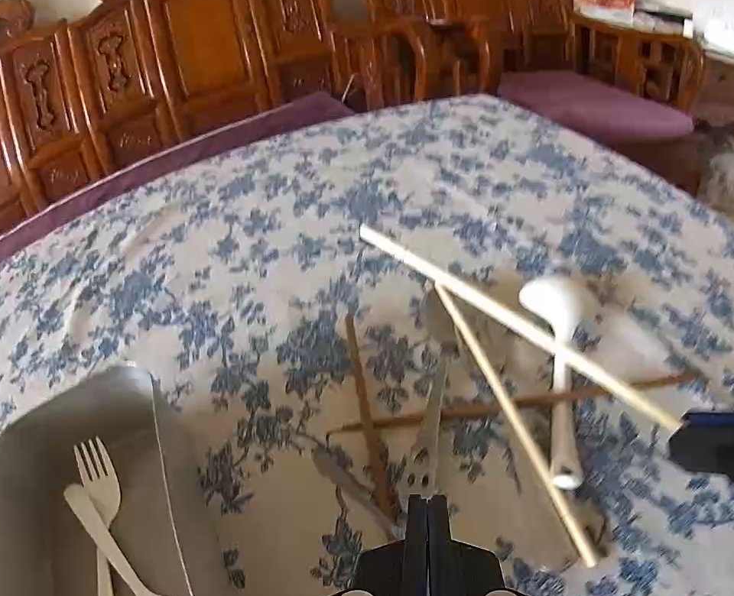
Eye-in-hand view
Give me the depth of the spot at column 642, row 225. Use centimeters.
approx. 37.9 centimeters
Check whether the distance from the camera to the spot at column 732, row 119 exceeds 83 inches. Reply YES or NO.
NO
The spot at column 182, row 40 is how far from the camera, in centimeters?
approx. 105.0 centimeters
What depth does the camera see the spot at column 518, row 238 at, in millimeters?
approx. 372 millimeters
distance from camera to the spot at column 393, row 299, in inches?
approx. 12.9 inches
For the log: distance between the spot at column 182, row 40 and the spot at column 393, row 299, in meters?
approx. 1.134 meters
